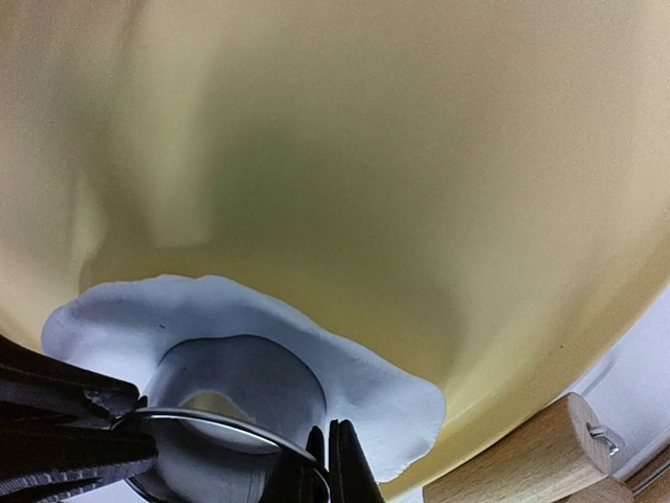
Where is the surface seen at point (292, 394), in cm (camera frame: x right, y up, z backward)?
(-0.9, -3.6, -8.7)

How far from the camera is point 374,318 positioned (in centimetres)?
9.4

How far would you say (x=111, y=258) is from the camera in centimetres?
9.3

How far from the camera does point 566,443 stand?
0.240ft

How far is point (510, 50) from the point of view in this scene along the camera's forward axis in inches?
2.62

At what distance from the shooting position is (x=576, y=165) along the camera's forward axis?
75mm

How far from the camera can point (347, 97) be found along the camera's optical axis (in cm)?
7.4

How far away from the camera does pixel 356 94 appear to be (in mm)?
74

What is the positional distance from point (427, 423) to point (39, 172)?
0.14m

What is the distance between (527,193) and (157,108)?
93mm

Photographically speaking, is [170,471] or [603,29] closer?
[603,29]

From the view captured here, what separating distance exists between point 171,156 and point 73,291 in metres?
0.06

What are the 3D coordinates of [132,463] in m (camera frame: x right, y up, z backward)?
(-0.044, -0.048, -0.064)

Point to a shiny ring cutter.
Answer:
(236, 424)

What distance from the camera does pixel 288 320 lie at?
0.09 meters

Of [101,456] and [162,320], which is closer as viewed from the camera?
[101,456]

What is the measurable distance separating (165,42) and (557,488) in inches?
6.18
